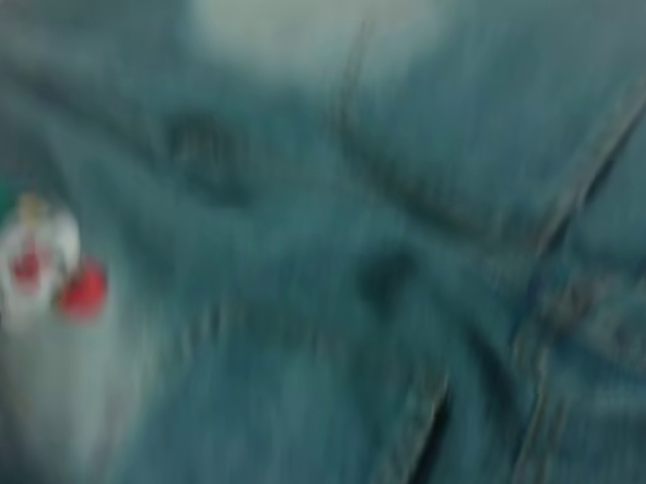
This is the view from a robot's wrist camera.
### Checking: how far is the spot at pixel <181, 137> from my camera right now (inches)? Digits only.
16.0

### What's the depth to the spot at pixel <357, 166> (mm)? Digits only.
357

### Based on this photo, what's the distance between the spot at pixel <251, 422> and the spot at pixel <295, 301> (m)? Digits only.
0.049

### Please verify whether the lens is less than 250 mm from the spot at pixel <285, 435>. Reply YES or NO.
NO

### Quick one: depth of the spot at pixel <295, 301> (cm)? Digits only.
33.9

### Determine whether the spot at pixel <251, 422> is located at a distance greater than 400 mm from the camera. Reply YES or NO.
NO

